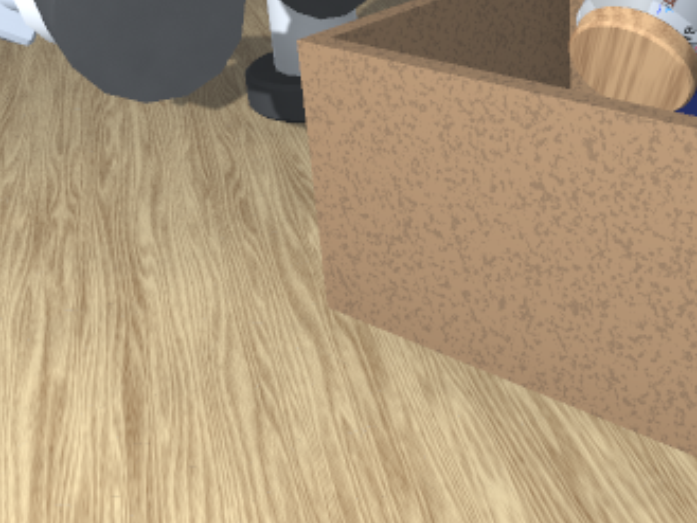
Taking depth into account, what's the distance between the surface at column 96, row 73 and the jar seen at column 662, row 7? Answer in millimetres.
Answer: I'd say 302 mm.
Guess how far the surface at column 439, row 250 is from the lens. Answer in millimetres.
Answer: Approximately 601 mm.
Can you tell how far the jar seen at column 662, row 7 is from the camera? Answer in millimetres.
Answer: Maybe 569 mm.
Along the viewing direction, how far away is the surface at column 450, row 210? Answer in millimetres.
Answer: I'd say 582 mm.
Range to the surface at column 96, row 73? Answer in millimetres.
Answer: Close to 607 mm.
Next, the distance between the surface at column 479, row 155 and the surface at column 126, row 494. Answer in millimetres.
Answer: Looks like 234 mm.
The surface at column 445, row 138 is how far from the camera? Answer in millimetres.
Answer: Close to 563 mm.
